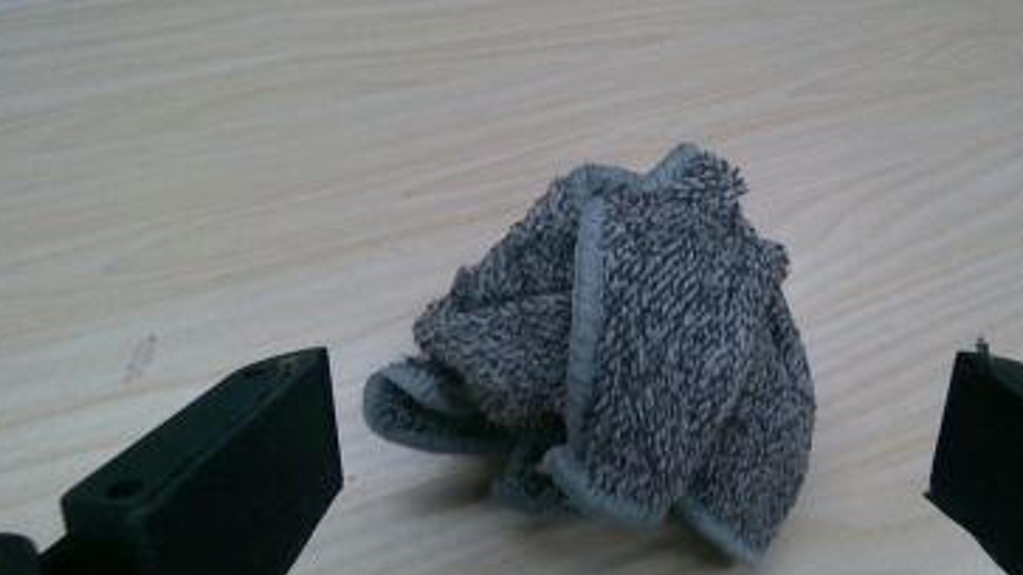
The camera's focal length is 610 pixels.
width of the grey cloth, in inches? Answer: 3.5 in
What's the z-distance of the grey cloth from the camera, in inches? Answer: 4.5 in
